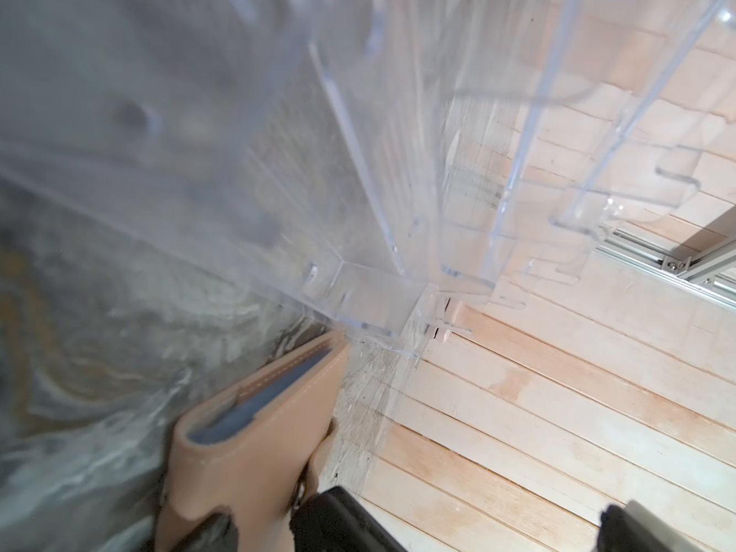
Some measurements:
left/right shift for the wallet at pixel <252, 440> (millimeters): left: 43
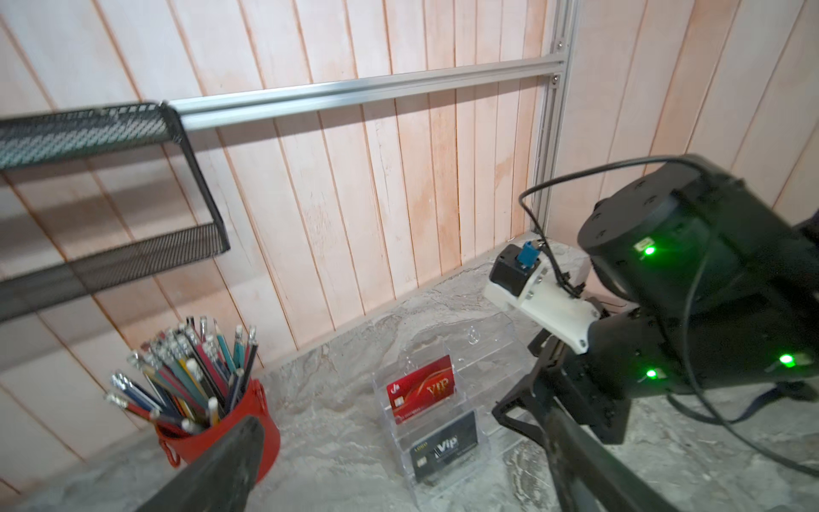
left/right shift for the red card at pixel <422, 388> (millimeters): right: 24
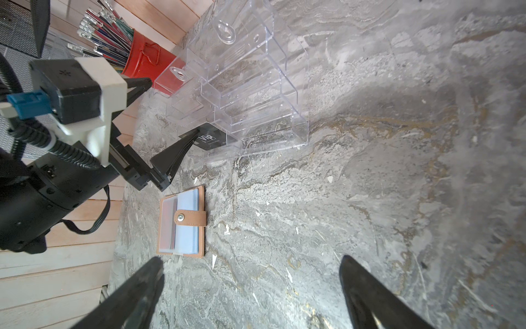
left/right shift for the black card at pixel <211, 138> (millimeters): left: 67
